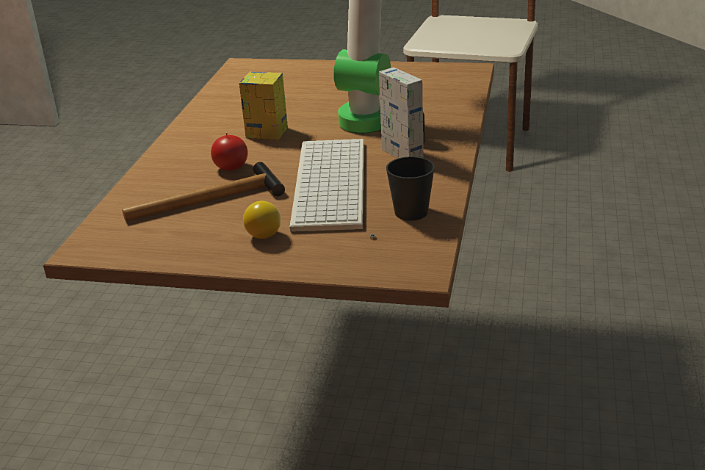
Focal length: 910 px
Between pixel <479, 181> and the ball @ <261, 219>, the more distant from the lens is pixel <479, 181>.
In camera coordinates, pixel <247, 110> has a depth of one hundred ninety-six centimetres.
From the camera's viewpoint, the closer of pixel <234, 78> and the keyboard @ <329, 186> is the keyboard @ <329, 186>.
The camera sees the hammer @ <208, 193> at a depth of one hundred seventy-four centimetres.
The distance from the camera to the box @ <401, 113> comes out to one hundred eighty-one centimetres.
